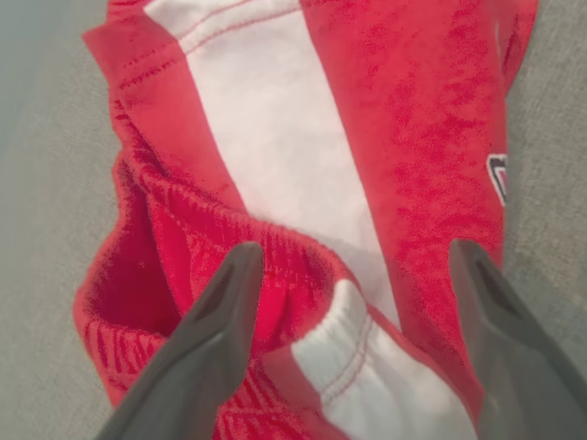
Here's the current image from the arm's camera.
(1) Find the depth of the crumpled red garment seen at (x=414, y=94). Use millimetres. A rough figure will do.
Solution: 122 millimeters
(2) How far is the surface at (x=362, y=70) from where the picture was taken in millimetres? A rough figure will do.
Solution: 124 millimeters
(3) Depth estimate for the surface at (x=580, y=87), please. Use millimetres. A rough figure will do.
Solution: 134 millimeters
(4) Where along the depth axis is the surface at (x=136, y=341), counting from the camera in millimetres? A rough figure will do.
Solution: 121 millimeters
